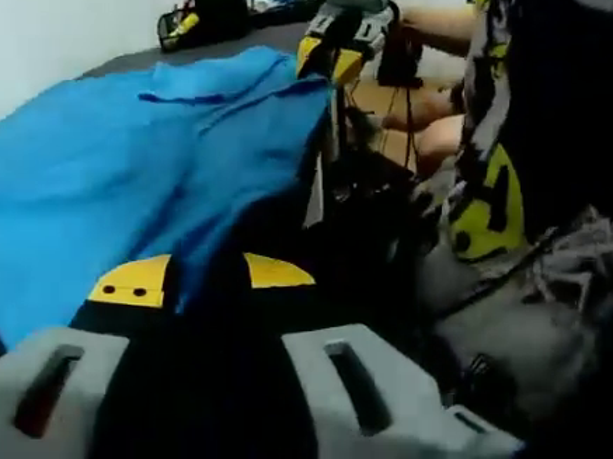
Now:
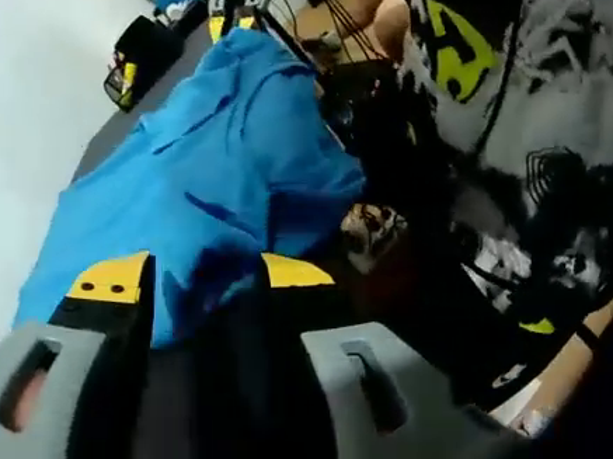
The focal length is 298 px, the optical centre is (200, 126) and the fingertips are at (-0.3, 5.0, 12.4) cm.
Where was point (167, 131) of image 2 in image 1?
[166, 87]
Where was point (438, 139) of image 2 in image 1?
[415, 273]
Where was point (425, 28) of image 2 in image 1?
[476, 169]
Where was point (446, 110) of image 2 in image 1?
[441, 256]
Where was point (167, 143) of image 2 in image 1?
[155, 97]
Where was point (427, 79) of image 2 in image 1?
[443, 214]
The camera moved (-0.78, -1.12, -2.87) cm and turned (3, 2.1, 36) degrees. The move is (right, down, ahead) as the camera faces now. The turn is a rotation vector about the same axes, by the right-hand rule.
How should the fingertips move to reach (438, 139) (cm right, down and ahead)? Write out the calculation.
Match in image 1: (415, 273)
Lens distortion: too large to triangulate
Depth: about 22.1 cm
Right of the camera: about 23.3 cm
Down from the camera: about 1.3 cm
Offset = (right, down, depth) - fingertips = (23.3, 1.3, 22.1) - (-0.3, 5.0, 12.4) = (23.6, -3.7, 9.7) cm
Between the fingers? no
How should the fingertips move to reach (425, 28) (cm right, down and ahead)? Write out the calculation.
Match in image 1: (476, 169)
Lens distortion: too large to triangulate
Depth: about 18.7 cm
Right of the camera: about 19.0 cm
Down from the camera: about -8.3 cm
Offset = (right, down, depth) - fingertips = (19.0, -8.3, 18.7) - (-0.3, 5.0, 12.4) = (19.3, -13.3, 6.3) cm
Between the fingers? no
